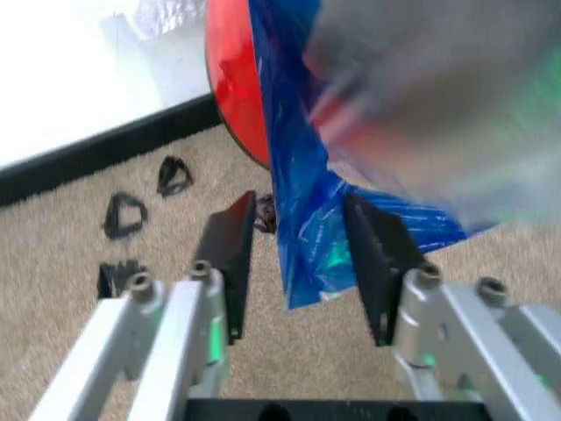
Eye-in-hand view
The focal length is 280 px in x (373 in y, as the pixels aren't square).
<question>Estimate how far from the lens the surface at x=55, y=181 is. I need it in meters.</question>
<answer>About 0.419m.</answer>
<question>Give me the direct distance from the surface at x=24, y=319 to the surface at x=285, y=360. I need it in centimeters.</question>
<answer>I'd say 32.3cm.</answer>
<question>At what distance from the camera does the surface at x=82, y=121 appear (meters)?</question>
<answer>Somewhere near 0.395m.</answer>
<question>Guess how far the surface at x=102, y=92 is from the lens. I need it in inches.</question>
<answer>15.2in.</answer>
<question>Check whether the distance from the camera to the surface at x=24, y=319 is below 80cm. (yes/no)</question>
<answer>yes</answer>
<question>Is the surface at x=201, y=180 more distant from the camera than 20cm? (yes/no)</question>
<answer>yes</answer>
